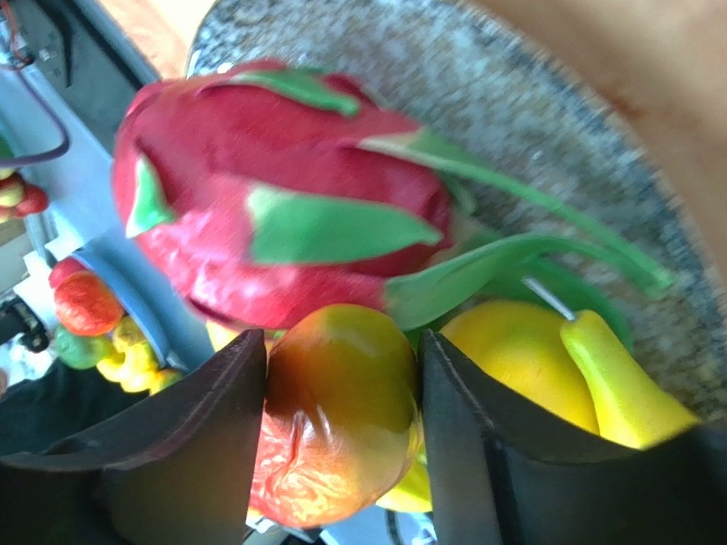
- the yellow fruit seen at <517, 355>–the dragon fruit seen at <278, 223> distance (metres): 0.081
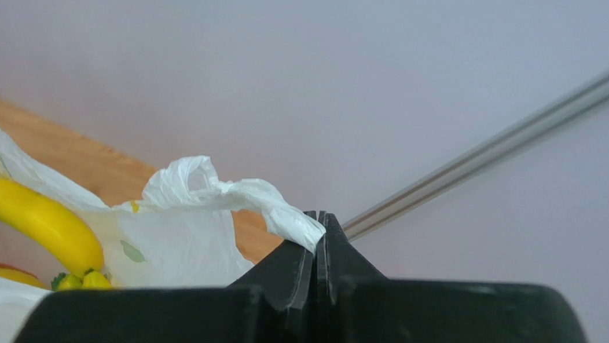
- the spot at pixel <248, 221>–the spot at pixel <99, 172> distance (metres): 0.280
